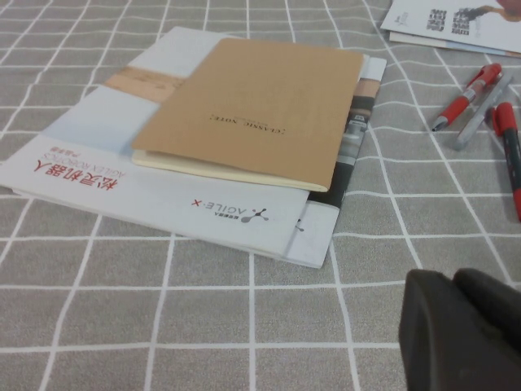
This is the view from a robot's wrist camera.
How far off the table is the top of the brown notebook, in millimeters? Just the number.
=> 17
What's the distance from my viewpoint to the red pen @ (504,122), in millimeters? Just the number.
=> 396
